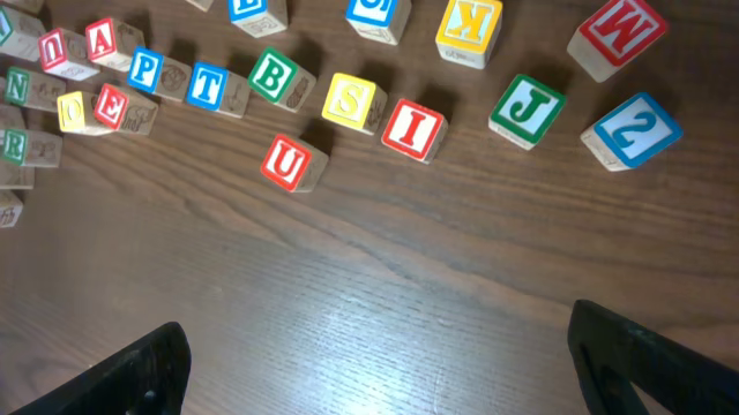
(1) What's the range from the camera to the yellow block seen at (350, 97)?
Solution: about 9.3 inches
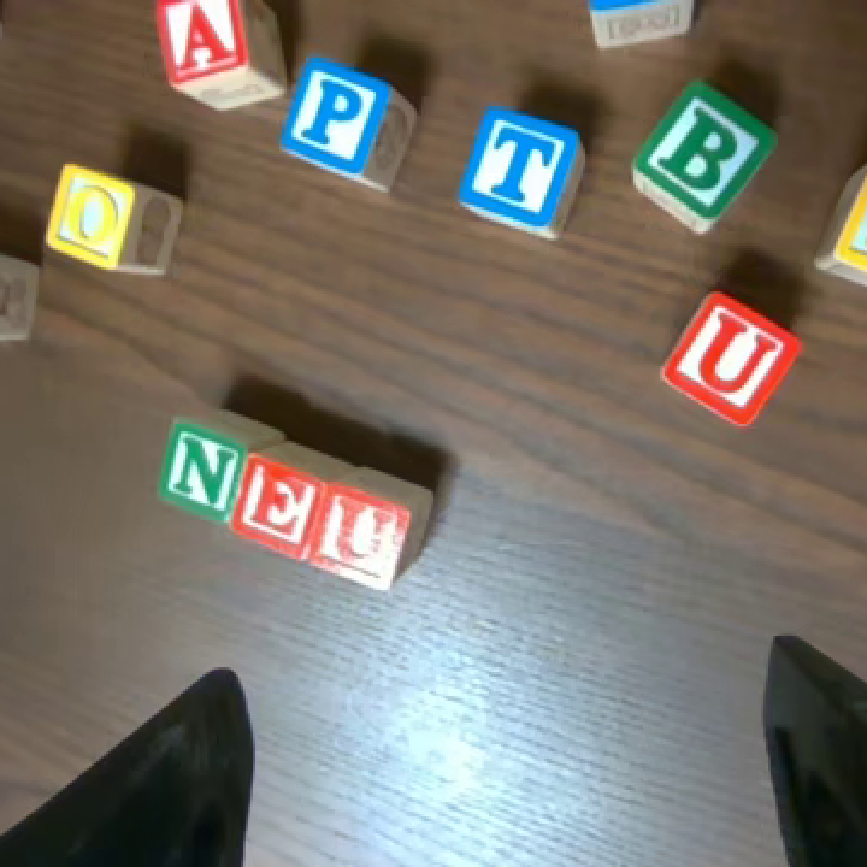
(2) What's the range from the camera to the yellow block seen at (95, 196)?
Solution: about 10.5 inches
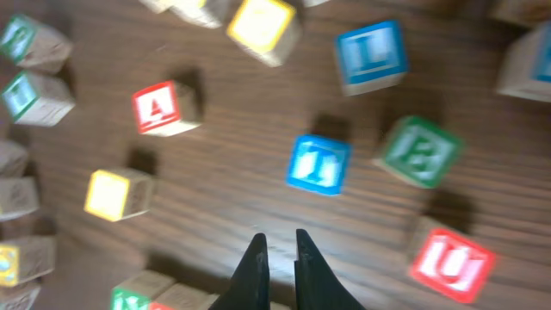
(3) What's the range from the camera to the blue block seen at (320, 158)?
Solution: about 6.3 inches
